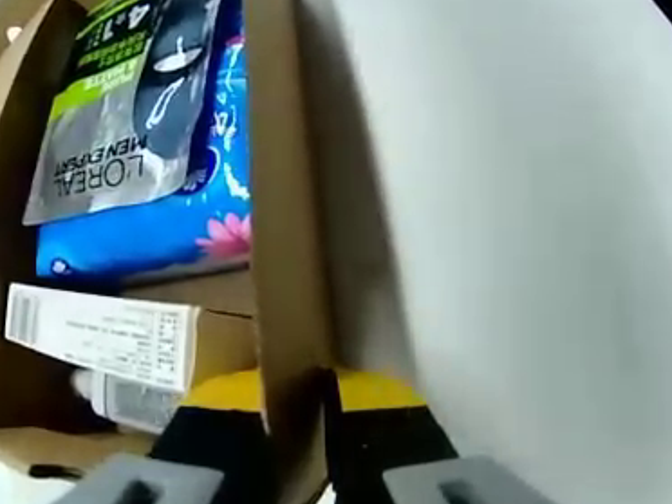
- So is the white carton located at (102, 336) further from the camera than 3 inches, would you say? (Y/N)
- Y
- Checking: how far is the cardboard shoe box located at (271, 127) from my camera right now? Write numbers in words.
- five inches
- What's farther from the viewpoint: the white table located at (539, 127) or the soft blue pack located at (150, 237)?
- the white table
- Does the spot at (300, 331) or the spot at (557, 13) sit farther from the camera?
- the spot at (557, 13)
